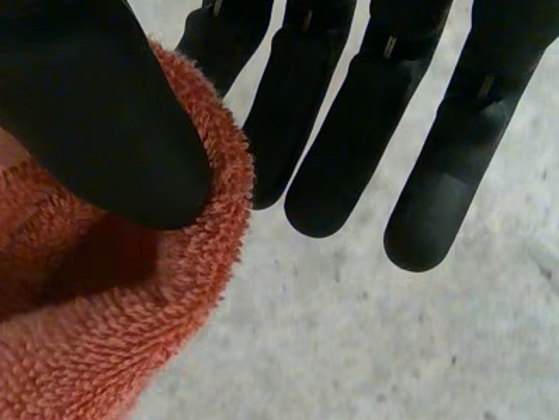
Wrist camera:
[INFO] farther item, the spot at 156,23 vs the spot at 541,285: the spot at 156,23
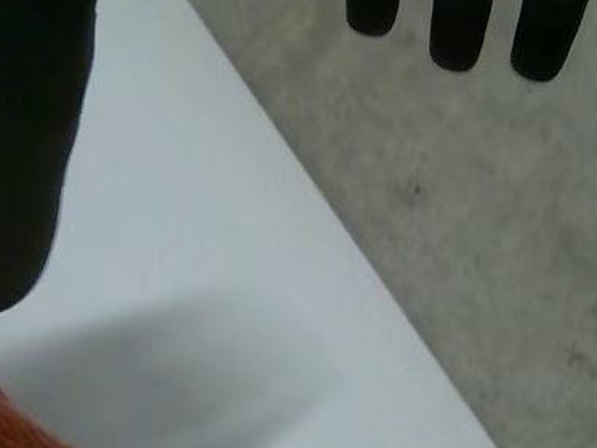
[INFO] farther item, the spot at 338,415 vs the spot at 370,247: the spot at 370,247
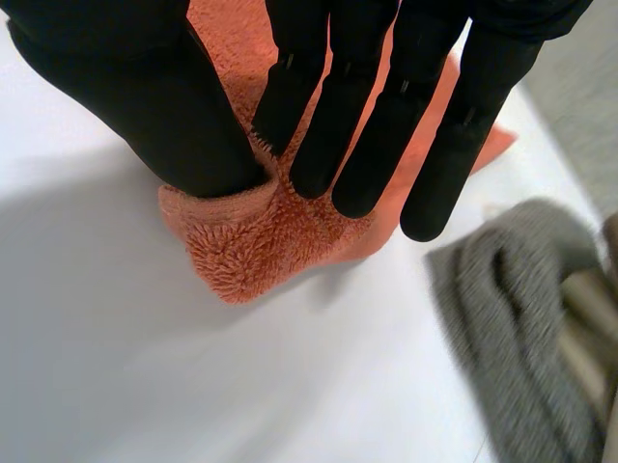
[INFO] farther item, the rumpled grey cloth at 521,319 vs the spot at 538,112: the spot at 538,112
